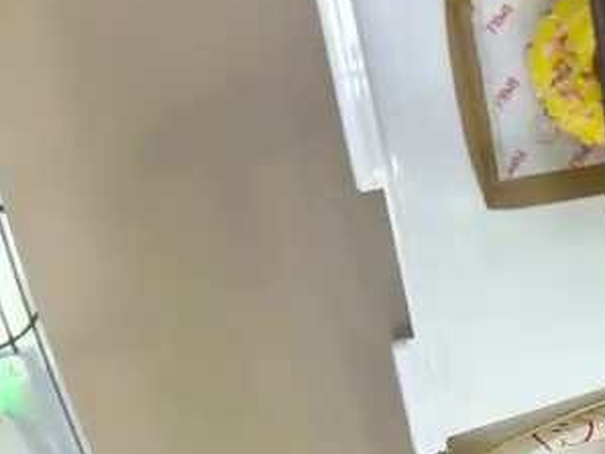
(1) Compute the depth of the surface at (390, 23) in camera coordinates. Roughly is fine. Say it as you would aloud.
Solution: forty-two centimetres
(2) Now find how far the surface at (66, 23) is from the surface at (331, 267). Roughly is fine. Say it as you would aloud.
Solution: twenty-four centimetres
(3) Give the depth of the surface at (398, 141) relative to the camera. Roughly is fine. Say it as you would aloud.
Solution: forty-four centimetres
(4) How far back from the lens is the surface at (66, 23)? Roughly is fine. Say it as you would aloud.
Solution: forty-five centimetres
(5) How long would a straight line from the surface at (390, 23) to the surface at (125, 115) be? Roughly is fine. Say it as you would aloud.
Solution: seventeen centimetres
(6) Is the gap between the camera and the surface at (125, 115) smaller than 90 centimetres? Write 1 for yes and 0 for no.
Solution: 1
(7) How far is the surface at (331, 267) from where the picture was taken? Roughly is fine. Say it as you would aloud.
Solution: forty-seven centimetres
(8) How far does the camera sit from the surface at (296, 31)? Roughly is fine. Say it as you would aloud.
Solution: forty-four centimetres
